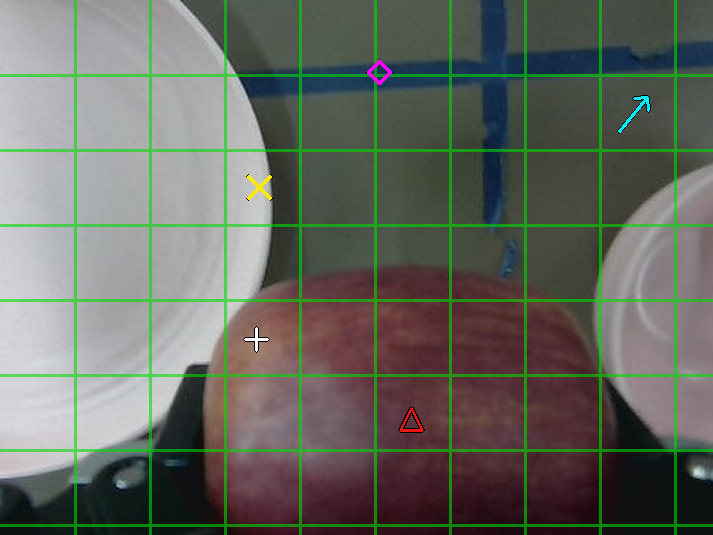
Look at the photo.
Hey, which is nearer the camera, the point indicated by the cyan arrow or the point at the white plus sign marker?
the point at the white plus sign marker
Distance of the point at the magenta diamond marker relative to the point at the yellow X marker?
~66 mm
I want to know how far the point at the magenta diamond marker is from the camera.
~270 mm
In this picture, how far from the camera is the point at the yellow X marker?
~251 mm
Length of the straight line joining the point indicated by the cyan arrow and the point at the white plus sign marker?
~219 mm
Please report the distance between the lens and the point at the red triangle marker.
~115 mm
